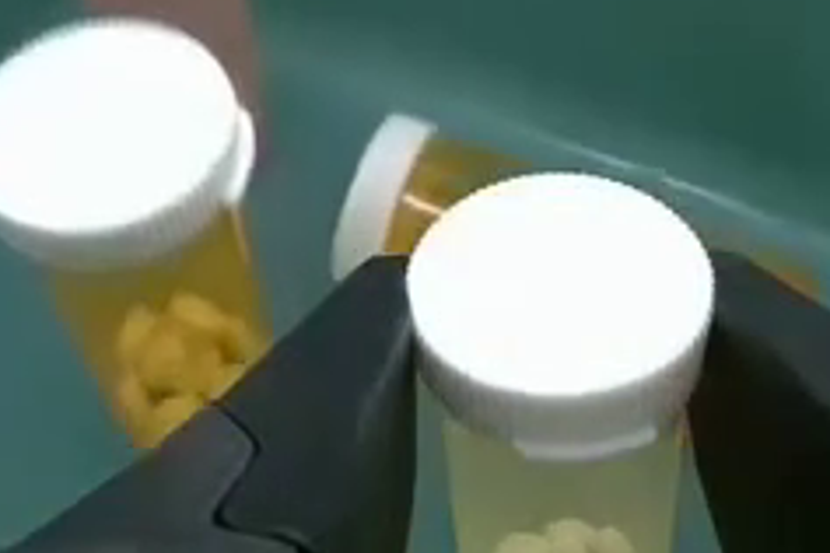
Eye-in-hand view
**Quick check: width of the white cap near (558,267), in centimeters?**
2.3

